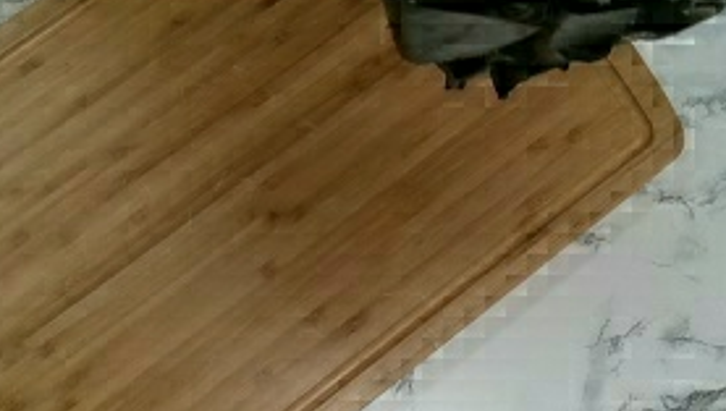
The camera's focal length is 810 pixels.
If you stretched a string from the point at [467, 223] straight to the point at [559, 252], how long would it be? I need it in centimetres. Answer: 5.1 centimetres
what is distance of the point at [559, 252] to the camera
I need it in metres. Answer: 0.434 metres
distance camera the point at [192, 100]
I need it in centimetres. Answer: 44.9 centimetres
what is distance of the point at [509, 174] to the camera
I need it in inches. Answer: 17.2 inches
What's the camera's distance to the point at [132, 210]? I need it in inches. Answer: 17.1 inches
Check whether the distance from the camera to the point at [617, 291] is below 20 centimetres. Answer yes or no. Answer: no
